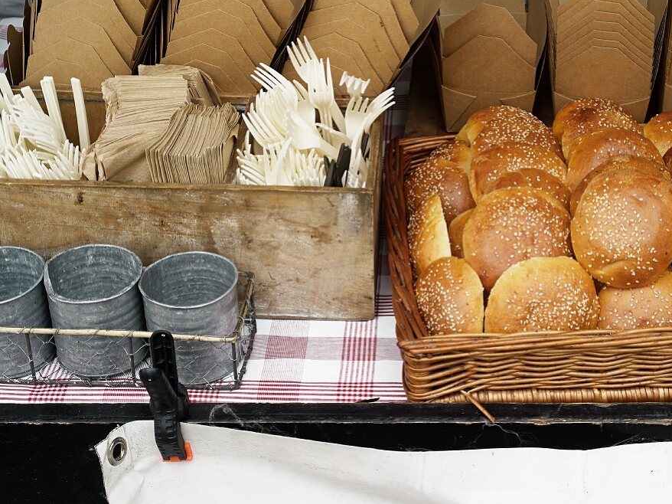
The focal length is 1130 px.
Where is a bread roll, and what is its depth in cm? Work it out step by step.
Location: (627, 227)
Edges: (605, 283), (649, 174)
Span in the image = √((649 − 605)² + (283 − 174)²) = 118 px
Real span ≈ 10.5 cm
Distance = focal length × real span ÷ span in the image = 1130 × 10.5 ÷ 118 = 100.6 cm
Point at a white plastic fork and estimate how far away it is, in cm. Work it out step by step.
Location: (322, 91)
Edges: (321, 58), (323, 123)
Span in the image = √((323 − 321)² + (123 − 58)²) = 65 px
Real span ≈ 6.2 cm
Distance = focal length × real span ÷ span in the image = 1130 × 6.2 ÷ 65 = 107.8 cm
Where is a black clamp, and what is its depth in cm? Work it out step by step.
Location: (167, 398)
Edges: (157, 331), (175, 460)
Span in the image = √((175 − 157)² + (460 − 331)²) = 130 px
Real span ≈ 10.5 cm
Distance = focal length × real span ÷ span in the image = 1130 × 10.5 ÷ 130 = 91.3 cm
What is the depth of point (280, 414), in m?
0.946
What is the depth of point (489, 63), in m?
1.312
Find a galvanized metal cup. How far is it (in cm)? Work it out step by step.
Location: (96, 306)
Edges: (89, 246), (102, 377)
Span in the image = √((102 − 89)² + (377 − 246)²) = 132 px
Real span ≈ 11.4 cm
Distance = focal length × real span ÷ span in the image = 1130 × 11.4 ÷ 132 = 97.6 cm
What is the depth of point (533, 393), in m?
0.976
